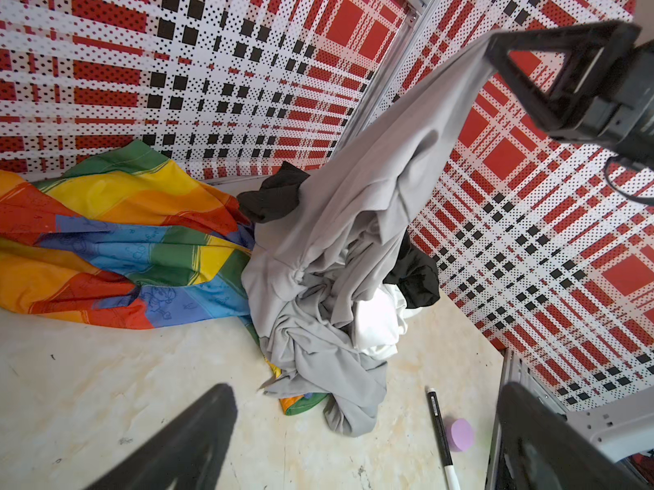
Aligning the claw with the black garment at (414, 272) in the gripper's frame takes 0.088 metres to the right and 0.170 metres down.
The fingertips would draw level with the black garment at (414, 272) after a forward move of 0.341 metres.
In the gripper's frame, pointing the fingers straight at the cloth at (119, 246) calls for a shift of 0.316 metres to the left and 0.076 metres down.
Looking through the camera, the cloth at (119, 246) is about 0.356 metres away.
